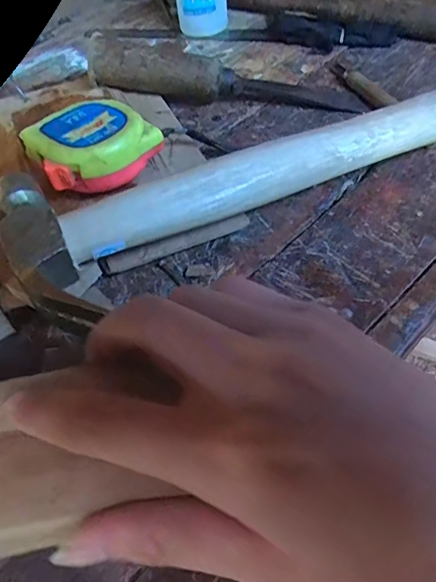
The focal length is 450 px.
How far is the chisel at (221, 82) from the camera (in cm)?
35.6
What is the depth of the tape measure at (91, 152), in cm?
28.4
